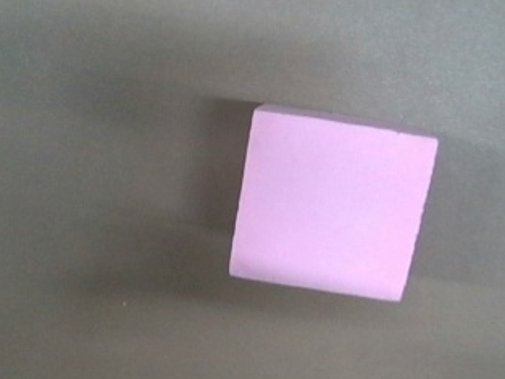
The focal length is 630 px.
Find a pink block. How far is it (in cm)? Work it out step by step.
Location: (334, 184)
Edges: (242, 189), (419, 218)
Size in the image = sqrt((419 - 242)**2 + (218 - 189)**2) = 179 px
Physical size ~ 6.1 cm
Depth = focal length * physical size / size in the image = 630 * 6.1 / 179 = 21.5 cm
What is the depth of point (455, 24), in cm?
25.3
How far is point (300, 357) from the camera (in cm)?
29.3
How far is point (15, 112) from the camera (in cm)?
27.1
